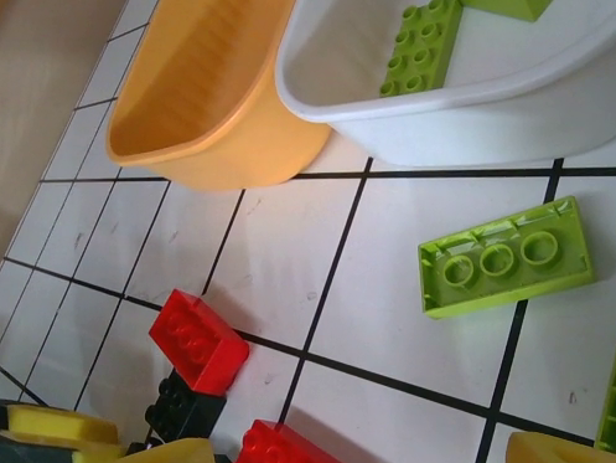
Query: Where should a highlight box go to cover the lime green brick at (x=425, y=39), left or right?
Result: right
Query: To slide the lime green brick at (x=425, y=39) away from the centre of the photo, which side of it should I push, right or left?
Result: left
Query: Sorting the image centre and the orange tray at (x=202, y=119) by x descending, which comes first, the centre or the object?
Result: the centre
